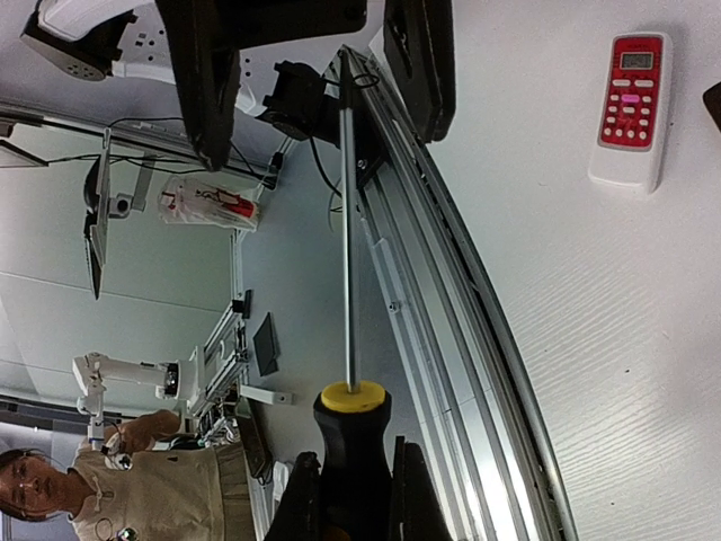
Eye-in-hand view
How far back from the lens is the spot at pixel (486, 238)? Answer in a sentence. The estimated depth of the spot at pixel (486, 238) from the camera is 334 millimetres.
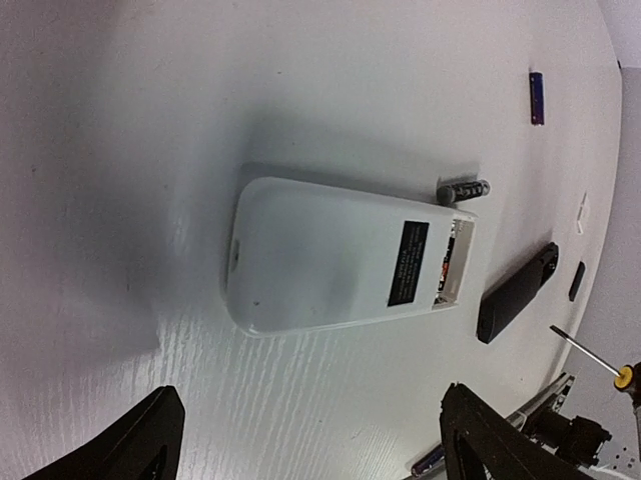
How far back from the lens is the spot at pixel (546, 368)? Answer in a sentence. The estimated depth of the spot at pixel (546, 368) from the camera is 447 millimetres.
